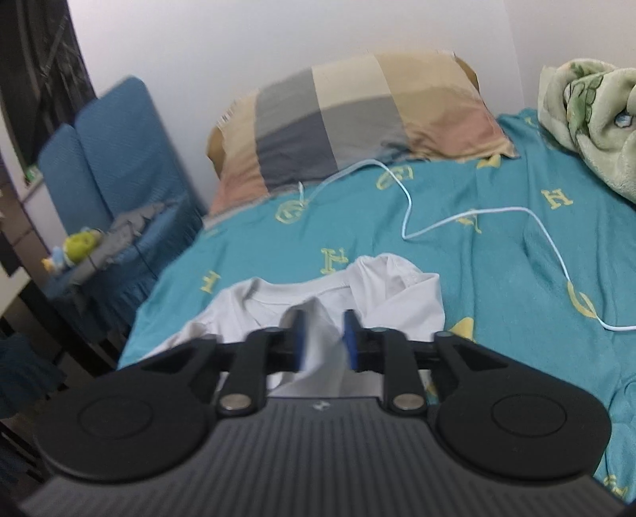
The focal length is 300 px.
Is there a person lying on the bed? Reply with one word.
No
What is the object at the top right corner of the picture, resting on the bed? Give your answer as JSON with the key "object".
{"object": "light green fleece blanket"}
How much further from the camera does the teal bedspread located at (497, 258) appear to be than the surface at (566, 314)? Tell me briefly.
It's 8.7 cm farther away.
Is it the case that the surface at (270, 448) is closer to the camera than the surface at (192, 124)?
yes
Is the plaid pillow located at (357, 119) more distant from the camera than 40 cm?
yes
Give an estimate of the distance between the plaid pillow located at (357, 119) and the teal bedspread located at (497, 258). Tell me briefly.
About 46.2 cm.
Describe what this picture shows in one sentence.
A black gripper reaches toward a crumpled white garment on a bed with a teal sheet, a plaid pillow, a white cable and a light green blanket, with blue-covered chairs off to the left.
